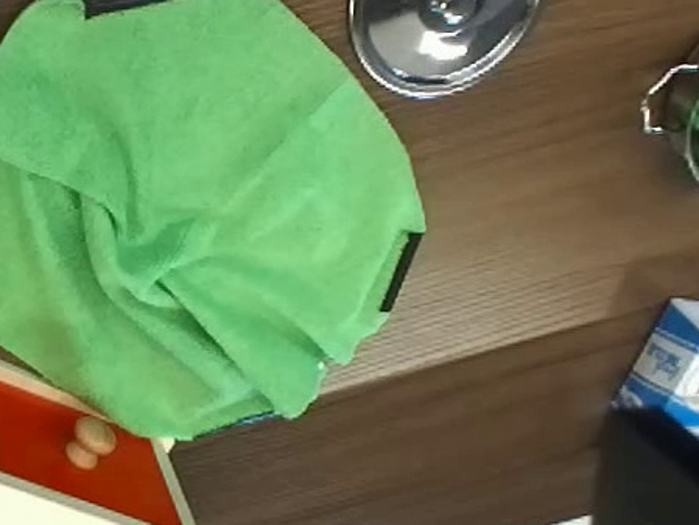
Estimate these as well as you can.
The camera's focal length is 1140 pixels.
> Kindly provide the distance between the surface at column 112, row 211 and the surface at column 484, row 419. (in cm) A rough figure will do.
29 centimeters
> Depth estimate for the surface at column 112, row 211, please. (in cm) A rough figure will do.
53 centimeters
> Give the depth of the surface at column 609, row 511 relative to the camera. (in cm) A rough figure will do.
17 centimeters
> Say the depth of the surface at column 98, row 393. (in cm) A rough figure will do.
58 centimeters
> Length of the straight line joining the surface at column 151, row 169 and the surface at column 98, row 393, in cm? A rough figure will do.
13 centimeters
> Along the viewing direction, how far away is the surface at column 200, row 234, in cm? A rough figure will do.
57 centimeters
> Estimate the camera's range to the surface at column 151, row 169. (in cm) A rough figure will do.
54 centimeters
